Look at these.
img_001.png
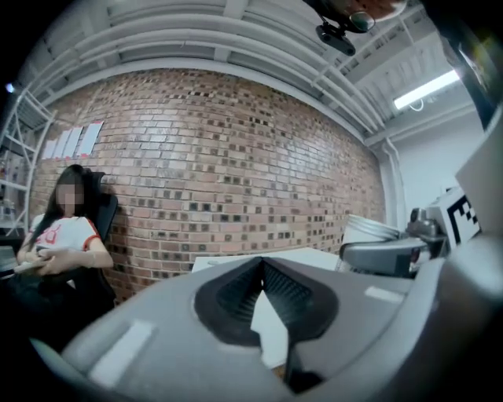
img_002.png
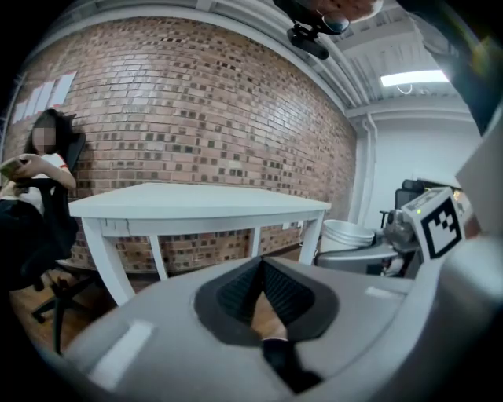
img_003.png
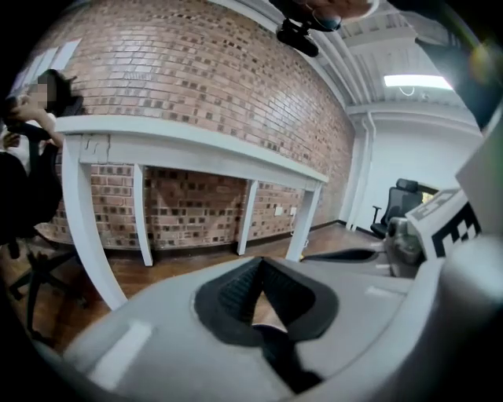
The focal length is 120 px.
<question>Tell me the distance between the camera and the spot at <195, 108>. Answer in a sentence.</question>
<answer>From the look of it, the spot at <195, 108> is 22.0 inches from the camera.</answer>
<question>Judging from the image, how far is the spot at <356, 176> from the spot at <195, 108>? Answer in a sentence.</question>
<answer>The segment joining the spot at <356, 176> and the spot at <195, 108> has a length of 118.1 inches.</answer>
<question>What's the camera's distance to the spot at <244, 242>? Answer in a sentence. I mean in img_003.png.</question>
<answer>The distance between the lens and the spot at <244, 242> is 35.2 inches.</answer>
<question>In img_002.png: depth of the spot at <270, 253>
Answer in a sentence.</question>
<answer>The spot at <270, 253> appears at a camera distance of 43.8 inches.</answer>
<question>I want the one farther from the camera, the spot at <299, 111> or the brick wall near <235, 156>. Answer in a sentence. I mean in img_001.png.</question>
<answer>Seen from the camera, of the spot at <299, 111> and the brick wall near <235, 156> the further one is the spot at <299, 111>.</answer>
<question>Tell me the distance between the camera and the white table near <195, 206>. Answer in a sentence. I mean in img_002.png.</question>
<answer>In camera coordinates, the white table near <195, 206> has a depth of 7.4 inches.</answer>
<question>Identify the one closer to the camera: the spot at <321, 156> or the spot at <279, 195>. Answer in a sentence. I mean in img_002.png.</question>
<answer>In the depth comparison of the spot at <321, 156> and the spot at <279, 195>, the closer one is the spot at <279, 195>.</answer>
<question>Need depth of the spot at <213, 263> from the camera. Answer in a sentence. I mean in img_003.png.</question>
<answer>The camera is separated from the spot at <213, 263> by 29.6 inches.</answer>
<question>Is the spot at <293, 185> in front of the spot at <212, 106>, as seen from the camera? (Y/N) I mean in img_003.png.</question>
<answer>Y</answer>
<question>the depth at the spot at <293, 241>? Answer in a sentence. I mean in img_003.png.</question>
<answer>The photo places the spot at <293, 241> at a depth of 20.8 inches.</answer>
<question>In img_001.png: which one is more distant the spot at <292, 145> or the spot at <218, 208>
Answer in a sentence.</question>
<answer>Given the spot at <292, 145> and the spot at <218, 208>, the farther one from the lens is the spot at <292, 145>.</answer>
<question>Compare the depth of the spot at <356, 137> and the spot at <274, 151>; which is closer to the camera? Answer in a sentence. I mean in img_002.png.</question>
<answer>Of the spot at <356, 137> and the spot at <274, 151>, the camera is closer to the spot at <274, 151>.</answer>
